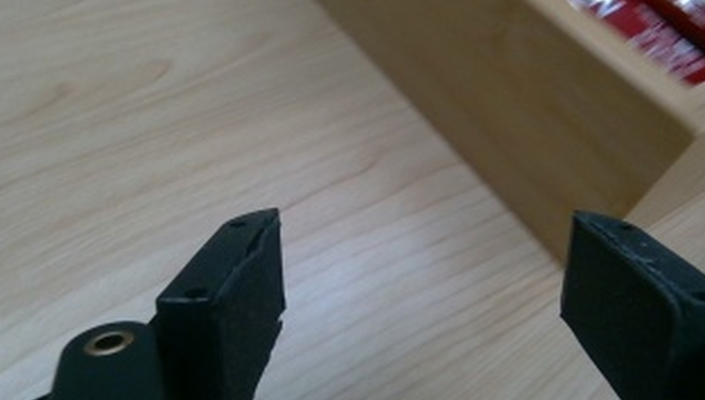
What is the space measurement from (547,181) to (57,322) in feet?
0.539

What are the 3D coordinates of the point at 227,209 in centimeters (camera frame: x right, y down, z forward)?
(-4.5, 0.3, 18.1)

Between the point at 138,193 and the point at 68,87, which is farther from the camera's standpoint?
the point at 68,87

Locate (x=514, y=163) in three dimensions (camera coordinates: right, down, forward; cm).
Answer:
(6.0, -1.3, 18.0)

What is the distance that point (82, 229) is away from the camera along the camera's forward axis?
170 mm

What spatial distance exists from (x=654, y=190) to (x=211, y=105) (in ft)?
0.553

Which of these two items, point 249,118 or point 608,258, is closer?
point 608,258

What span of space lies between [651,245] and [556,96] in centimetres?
8.5

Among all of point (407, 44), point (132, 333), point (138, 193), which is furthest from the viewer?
point (407, 44)

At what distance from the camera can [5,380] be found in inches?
5.46

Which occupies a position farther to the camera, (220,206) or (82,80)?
(82,80)

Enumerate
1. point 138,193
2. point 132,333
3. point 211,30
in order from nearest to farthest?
point 132,333, point 138,193, point 211,30

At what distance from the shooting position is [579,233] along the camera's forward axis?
0.089 meters

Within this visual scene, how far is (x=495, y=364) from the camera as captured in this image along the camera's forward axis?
151mm

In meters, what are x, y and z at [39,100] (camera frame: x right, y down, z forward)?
(-0.125, -0.040, 0.202)

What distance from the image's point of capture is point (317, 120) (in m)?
0.212

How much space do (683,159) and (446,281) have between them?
8.0 cm

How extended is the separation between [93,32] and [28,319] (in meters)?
0.140

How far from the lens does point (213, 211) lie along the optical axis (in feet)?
0.588

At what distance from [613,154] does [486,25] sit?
0.198 feet

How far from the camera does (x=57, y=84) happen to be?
20.8 cm

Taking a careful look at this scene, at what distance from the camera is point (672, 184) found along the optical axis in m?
0.147

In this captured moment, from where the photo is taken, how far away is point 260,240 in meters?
0.087
